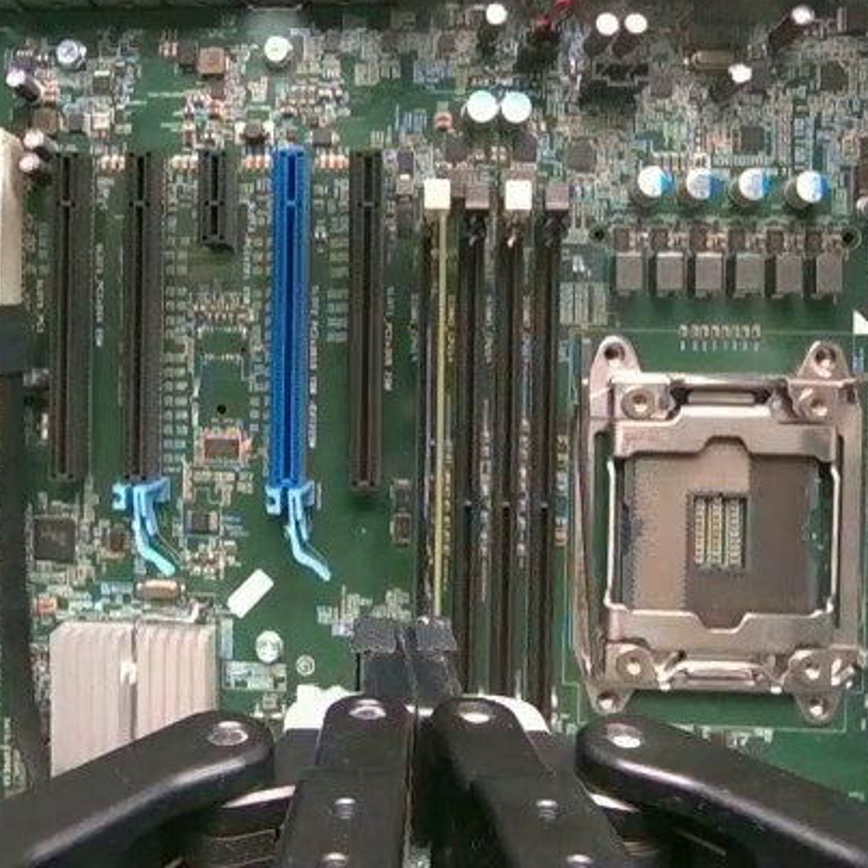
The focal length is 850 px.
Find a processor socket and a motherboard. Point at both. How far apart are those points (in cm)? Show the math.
Processor socket: at (720, 492), depth ≈ 22.5 cm
Motherboard: at (470, 317), depth ≈ 23.0 cm
Gap across the image ≈ 8.1 cm
Depth gap = 23.0 - 22.5 = 0.5 cm
Distance = √(gap across the image² + depth gap²) = √(8.1² + 0.5²) = 8.1 cm
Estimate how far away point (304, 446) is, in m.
0.231
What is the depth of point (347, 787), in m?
0.089
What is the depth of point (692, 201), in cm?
22.3
